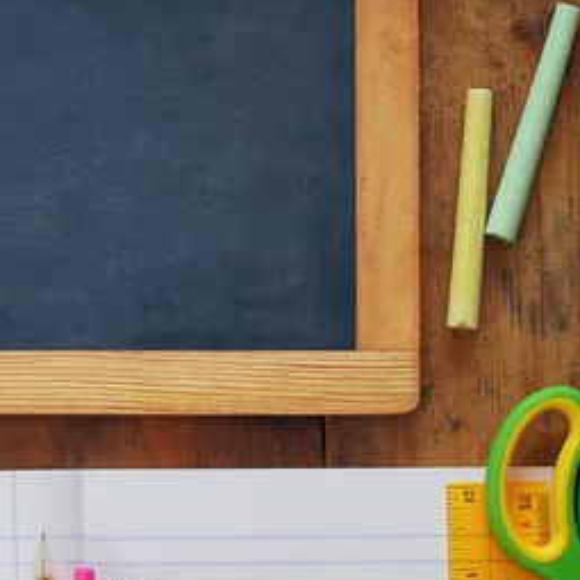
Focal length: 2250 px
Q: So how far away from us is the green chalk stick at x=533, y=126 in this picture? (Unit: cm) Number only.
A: 70.0
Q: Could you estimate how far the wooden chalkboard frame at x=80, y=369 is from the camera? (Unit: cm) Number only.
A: 69.7
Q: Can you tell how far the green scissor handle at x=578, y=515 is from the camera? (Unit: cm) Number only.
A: 68.9
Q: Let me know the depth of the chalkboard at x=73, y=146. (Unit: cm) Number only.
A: 69.9
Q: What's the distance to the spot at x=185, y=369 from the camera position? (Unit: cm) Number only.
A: 69.7
